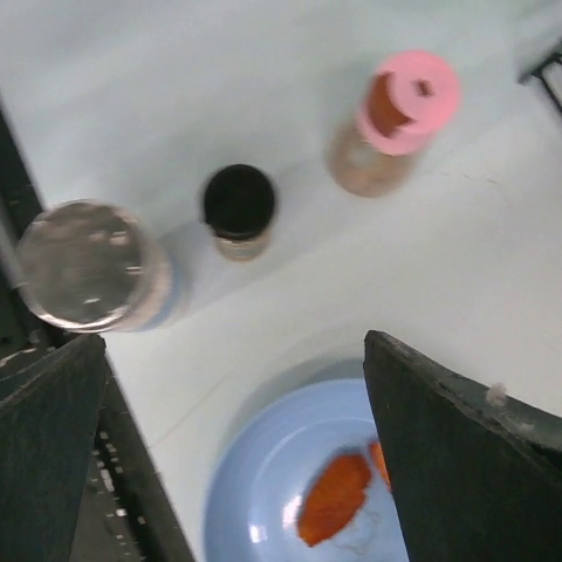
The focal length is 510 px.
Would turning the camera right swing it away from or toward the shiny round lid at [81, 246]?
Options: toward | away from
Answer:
away from
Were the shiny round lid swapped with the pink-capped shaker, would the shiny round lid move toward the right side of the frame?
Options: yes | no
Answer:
yes
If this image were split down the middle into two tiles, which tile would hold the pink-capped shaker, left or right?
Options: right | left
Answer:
right
